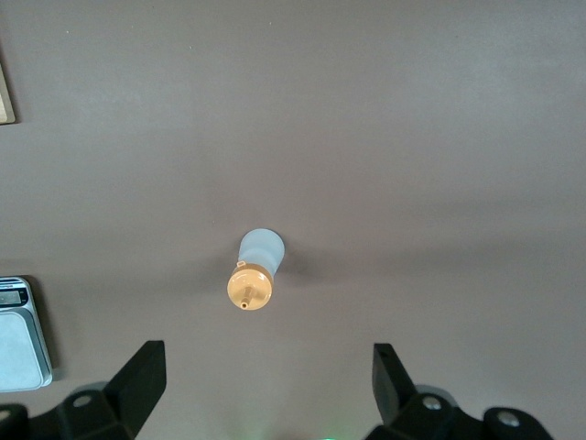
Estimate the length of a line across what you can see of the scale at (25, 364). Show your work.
Physical size ≈ 18.9 cm
Edges: (26, 281), (26, 390)
Size in the image = 390 − 281 = 109 px
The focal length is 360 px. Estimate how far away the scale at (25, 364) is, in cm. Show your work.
Distance = focal length × physical size / size in the image = 360 × 18.9 / 109 = 62.4 cm
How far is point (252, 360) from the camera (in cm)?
62.1
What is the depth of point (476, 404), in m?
0.637
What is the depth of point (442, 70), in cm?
50.4
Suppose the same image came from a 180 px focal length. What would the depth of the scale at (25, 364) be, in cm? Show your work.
Distance = focal length × physical size / size in the image = 180 × 18.9 / 109 = 31.2 cm
